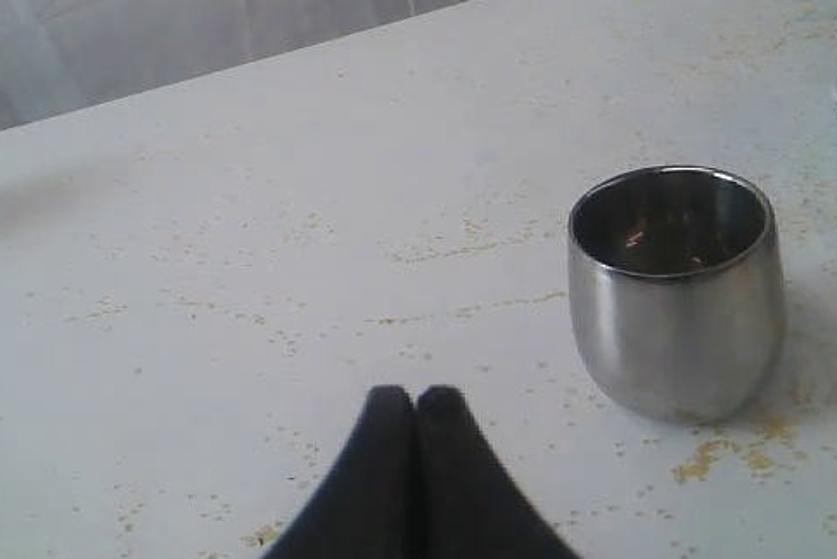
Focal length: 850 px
The width across the cup works out to 7.1 centimeters.
